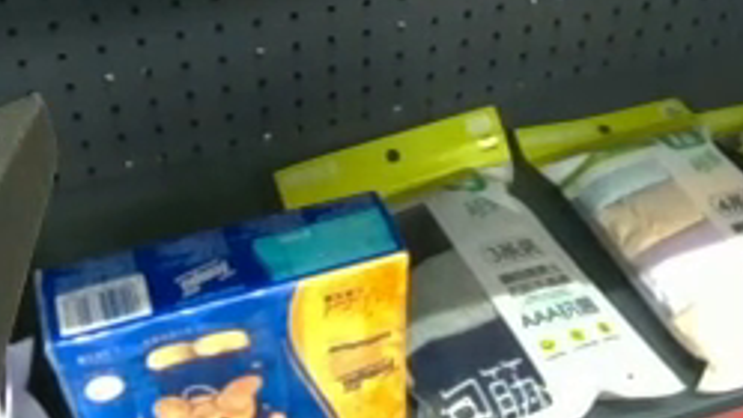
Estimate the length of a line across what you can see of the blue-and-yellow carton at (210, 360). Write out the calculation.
Actual size ≈ 15.8 cm
Edges: (66, 399), (406, 308)
Apparent size = √((406 − 66)² + (399 − 308)²) = 352 px
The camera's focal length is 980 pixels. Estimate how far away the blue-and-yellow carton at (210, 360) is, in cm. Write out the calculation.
Distance = focal length × actual size ÷ apparent size = 980 × 15.8 ÷ 352 = 44.0 cm
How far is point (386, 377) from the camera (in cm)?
49.0
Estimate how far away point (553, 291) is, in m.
0.563
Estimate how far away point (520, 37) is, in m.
0.693
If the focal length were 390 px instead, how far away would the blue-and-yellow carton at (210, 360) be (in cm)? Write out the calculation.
Distance = focal length × actual size ÷ apparent size = 390 × 15.8 ÷ 352 = 17.5 cm
